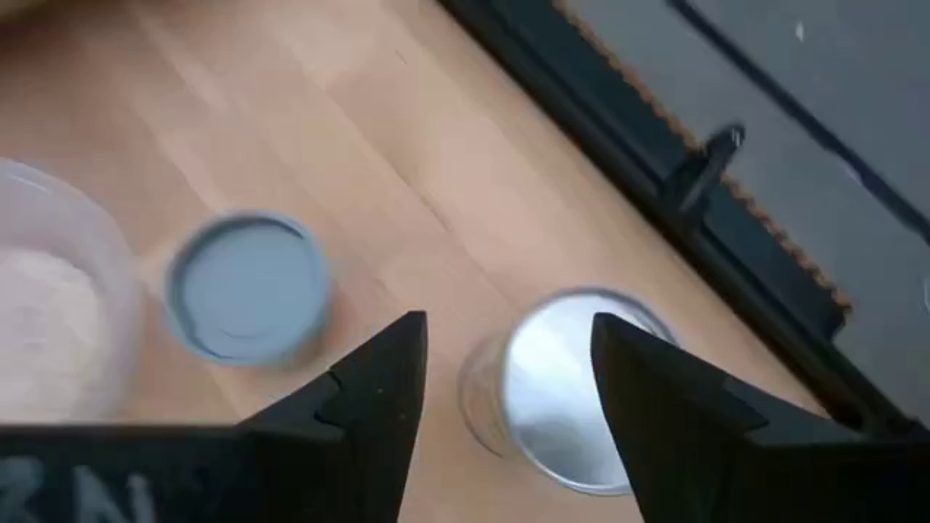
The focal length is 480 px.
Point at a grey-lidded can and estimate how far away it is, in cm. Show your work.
Pixel: (528, 387)
Edge pixels: (536, 464), (587, 287)
Size in the image = sqrt((587 - 536)**2 + (464 - 287)**2) = 184 px
Actual size ~ 6.0 cm
Distance from the camera = focal length * actual size / size in the image = 480 * 6.0 / 184 = 15.7 cm
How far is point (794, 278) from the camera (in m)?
0.269
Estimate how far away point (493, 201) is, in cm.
27.7
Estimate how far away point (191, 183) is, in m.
0.254
